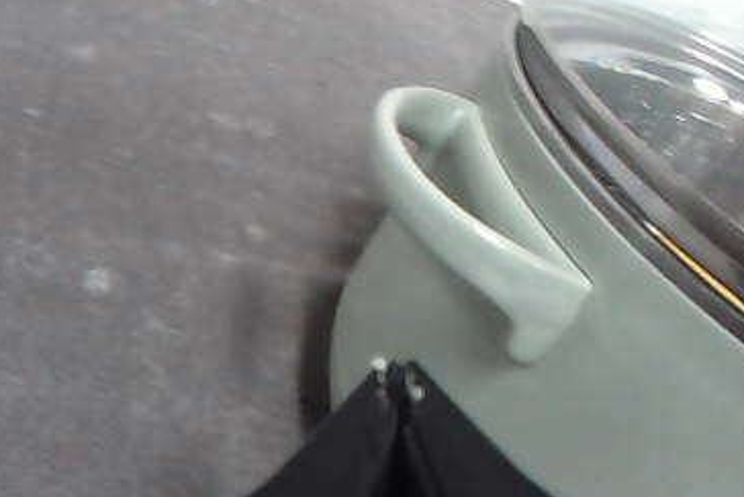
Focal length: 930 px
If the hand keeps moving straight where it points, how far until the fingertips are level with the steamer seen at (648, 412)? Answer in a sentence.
It's 4.3 centimeters.
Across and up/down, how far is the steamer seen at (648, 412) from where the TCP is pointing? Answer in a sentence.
It needs 5.0 centimeters to the right and 3.1 centimeters down.
